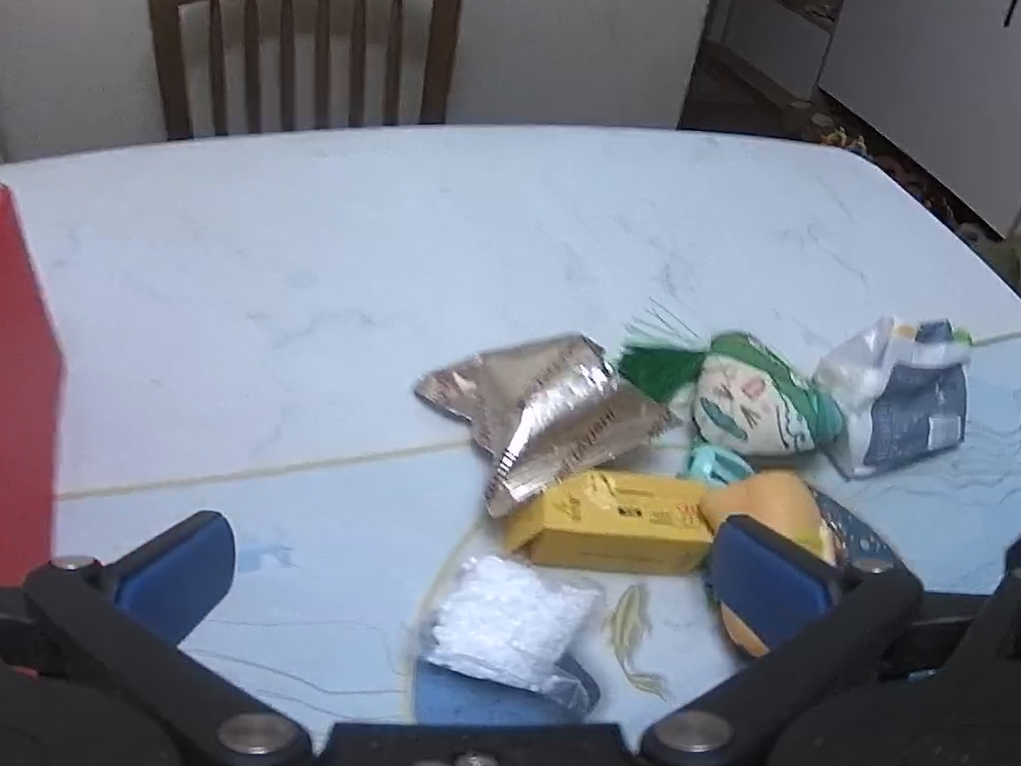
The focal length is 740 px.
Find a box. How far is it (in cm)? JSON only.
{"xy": [634, 523], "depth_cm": 28.0}
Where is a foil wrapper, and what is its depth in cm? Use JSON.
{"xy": [552, 412], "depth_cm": 30.5}
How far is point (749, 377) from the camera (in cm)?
33.6
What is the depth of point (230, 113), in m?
1.051
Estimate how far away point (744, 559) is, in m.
0.127
